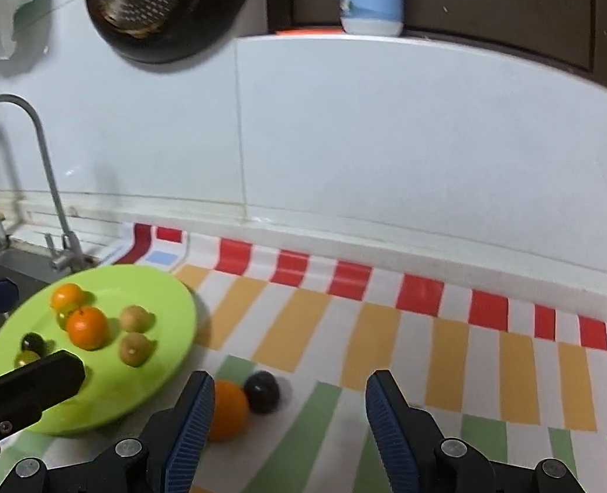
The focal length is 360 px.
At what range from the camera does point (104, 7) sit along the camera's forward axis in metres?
0.284

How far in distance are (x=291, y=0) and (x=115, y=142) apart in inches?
11.19

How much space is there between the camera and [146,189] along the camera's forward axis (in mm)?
444

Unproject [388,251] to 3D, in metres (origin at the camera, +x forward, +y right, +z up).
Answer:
(0.361, 0.086, -0.004)

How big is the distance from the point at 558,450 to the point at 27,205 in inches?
32.81

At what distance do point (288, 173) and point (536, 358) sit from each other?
1.017ft

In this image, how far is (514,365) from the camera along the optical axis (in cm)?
27.1

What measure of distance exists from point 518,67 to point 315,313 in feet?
0.983

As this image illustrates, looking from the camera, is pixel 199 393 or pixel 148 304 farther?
pixel 148 304

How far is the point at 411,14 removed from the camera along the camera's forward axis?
1.021ft

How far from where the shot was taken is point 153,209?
0.447 m

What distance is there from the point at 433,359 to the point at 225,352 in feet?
0.588

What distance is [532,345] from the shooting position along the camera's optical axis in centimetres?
29.0

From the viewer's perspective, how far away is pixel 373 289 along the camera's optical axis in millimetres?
363

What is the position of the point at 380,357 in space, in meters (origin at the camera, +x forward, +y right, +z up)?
(0.288, 0.065, -0.092)

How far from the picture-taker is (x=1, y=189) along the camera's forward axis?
56.5 centimetres

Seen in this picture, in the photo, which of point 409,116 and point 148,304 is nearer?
point 409,116

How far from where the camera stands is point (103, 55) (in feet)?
1.177

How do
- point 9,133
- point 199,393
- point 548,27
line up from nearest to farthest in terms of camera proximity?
point 199,393
point 548,27
point 9,133

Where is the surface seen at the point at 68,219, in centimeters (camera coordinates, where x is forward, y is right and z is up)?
(50.2, -38.4, 5.4)

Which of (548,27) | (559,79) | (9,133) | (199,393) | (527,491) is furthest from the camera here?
(9,133)

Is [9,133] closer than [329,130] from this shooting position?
No

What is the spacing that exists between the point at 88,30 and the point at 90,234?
0.305 m
